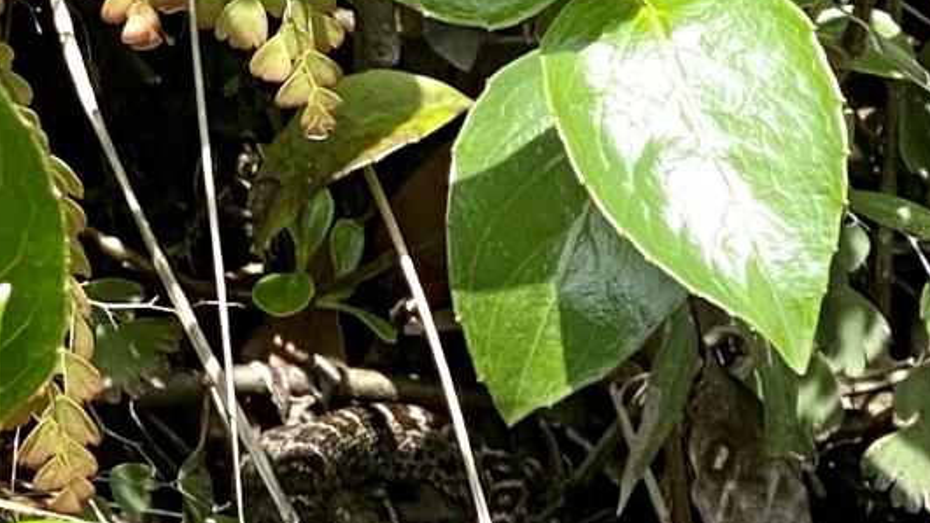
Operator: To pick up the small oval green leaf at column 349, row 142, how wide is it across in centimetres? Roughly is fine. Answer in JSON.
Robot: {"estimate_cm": 3}
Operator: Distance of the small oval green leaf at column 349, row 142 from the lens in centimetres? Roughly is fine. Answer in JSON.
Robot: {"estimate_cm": 82}
